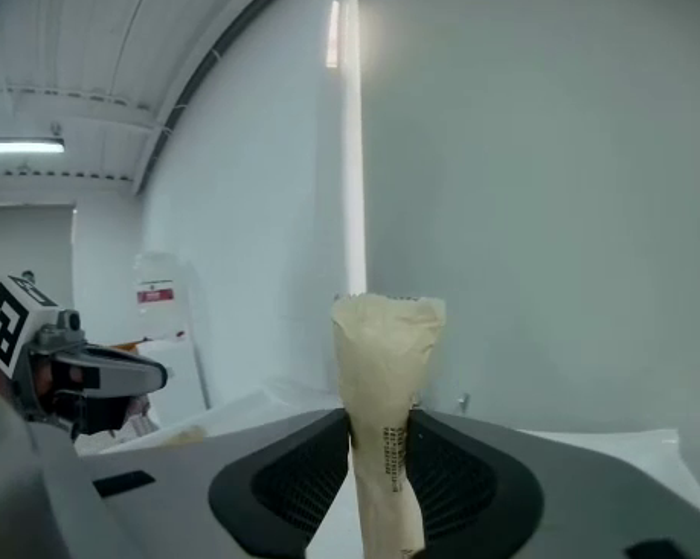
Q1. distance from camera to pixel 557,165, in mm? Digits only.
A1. 347

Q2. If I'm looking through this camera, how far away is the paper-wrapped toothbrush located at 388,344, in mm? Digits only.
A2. 91

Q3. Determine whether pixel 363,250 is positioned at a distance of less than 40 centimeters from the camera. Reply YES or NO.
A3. NO

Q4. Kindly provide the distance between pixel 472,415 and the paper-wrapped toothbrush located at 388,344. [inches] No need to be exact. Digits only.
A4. 21

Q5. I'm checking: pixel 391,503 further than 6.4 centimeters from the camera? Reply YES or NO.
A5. YES

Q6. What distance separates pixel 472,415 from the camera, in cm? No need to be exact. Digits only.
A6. 45

